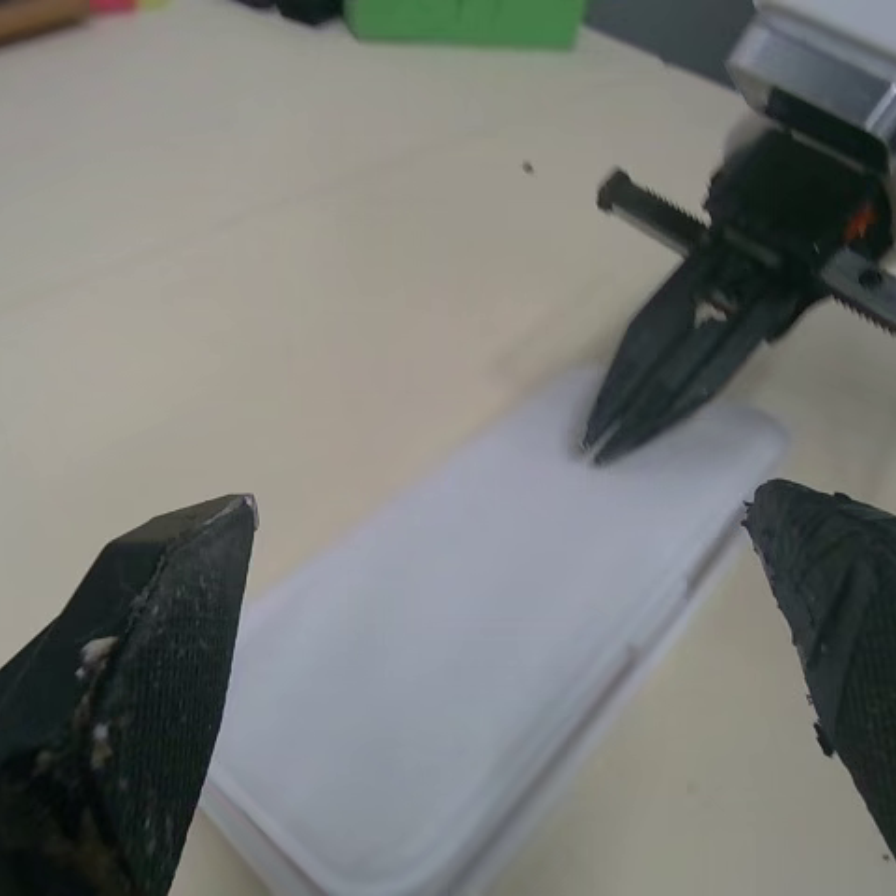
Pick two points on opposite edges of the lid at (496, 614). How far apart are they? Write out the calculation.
Actual size ≈ 8.6 cm
Endpoints: (376, 515), (598, 698)
Apparent size = √((598 − 376)² + (698 − 515)²) = 288 px
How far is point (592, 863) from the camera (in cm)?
18.0
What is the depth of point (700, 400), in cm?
23.5
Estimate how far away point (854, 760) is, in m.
0.079
